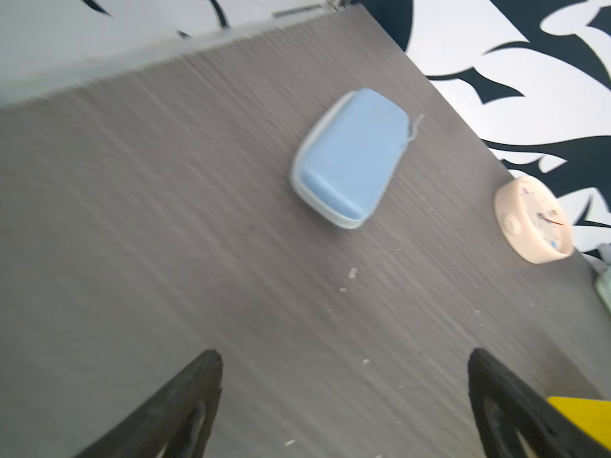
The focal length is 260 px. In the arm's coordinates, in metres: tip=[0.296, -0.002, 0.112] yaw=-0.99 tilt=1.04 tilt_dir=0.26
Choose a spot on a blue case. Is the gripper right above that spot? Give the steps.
Blue case: pixel (353, 147)
Going straight down, the gripper lands at: (264, 372)
Gap right in the image ≈ 0.049 m
Gap up in the image ≈ 0.169 m
Image right, in the arm's axes = (cos(yaw), sin(yaw)) = (cos(-0.99), sin(-0.99)) = (0.549, -0.836)
Image up, in the arm's axes = (-sin(yaw), cos(yaw)) = (0.836, 0.549)
Move = gap right * image right + gap up * image up = 0.049 * (0.549, -0.836) + 0.169 * (0.836, 0.549) = (0.168, 0.052) m
New position = tip + move = (0.296, -0.002) + (0.168, 0.052) = (0.464, 0.050) m
Length of the move = sqrt(0.168^2 + 0.052^2) = 0.176 m
Lined up (within 0.02 m)? 0.176 >= 0.02, so no
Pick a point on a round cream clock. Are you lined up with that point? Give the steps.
Round cream clock: pixel (529, 213)
Going straight down, the gripper lands at: (264, 372)
Gap right in the image ≈ 0.350 m
Gap up in the image ≈ 0.185 m
Image right, in the arm's axes = (cos(yaw), sin(yaw)) = (cos(-0.99), sin(-0.99)) = (0.549, -0.836)
Image up, in the arm's axes = (-sin(yaw), cos(yaw)) = (0.836, 0.549)
Move = gap right * image right + gap up * image up = 0.350 * (0.549, -0.836) + 0.185 * (0.836, 0.549) = (0.347, -0.191) m
New position = tip + move = (0.296, -0.002) + (0.347, -0.191) = (0.643, -0.193) m
Length of the move = sqrt(0.347^2 + (-0.191)^2) = 0.396 m
Lined up (within 0.02 m)? 0.396 >= 0.02, so no
